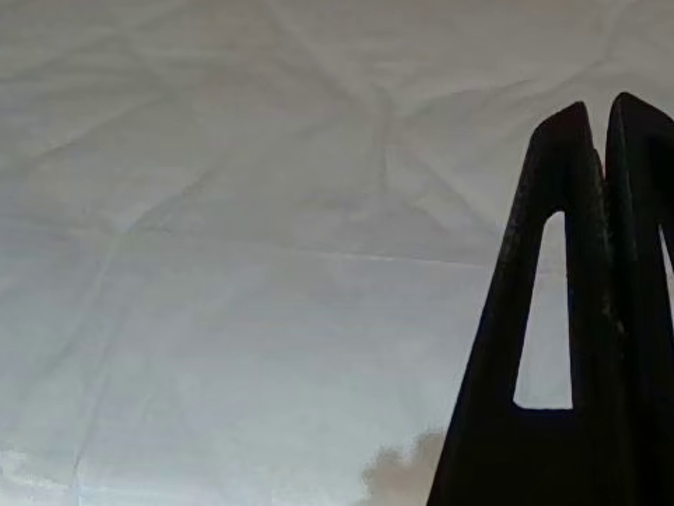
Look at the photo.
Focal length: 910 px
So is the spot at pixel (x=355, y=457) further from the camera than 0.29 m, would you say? Yes.
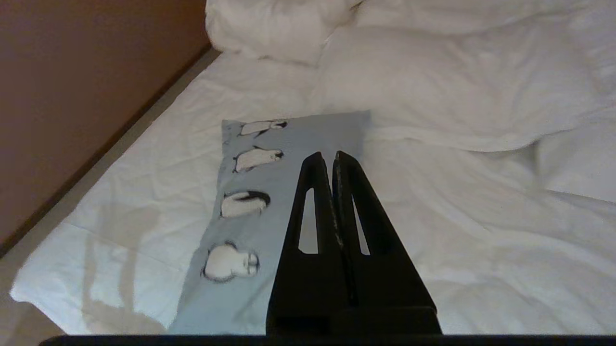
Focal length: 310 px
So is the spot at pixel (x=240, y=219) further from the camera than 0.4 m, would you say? Yes.
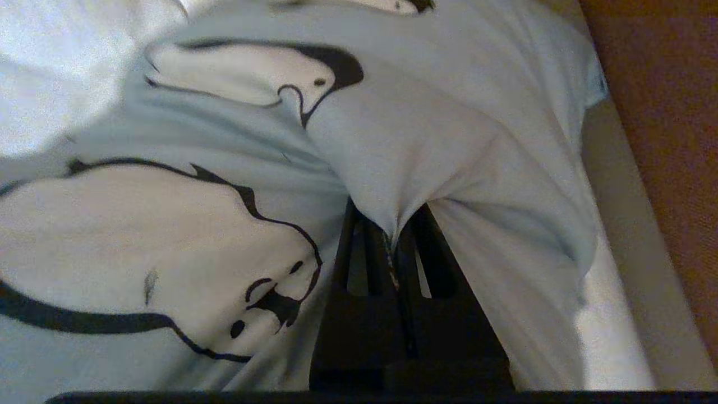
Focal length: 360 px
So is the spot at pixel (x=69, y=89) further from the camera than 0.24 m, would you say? Yes.
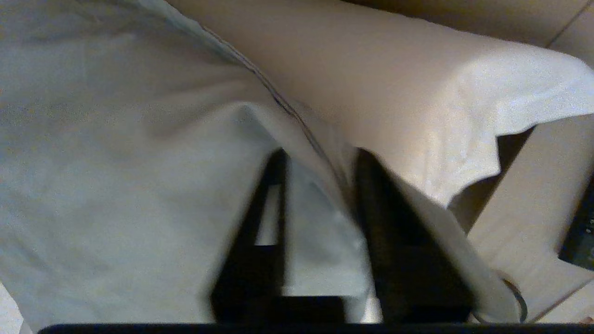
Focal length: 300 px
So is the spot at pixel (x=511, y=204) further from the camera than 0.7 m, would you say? No.
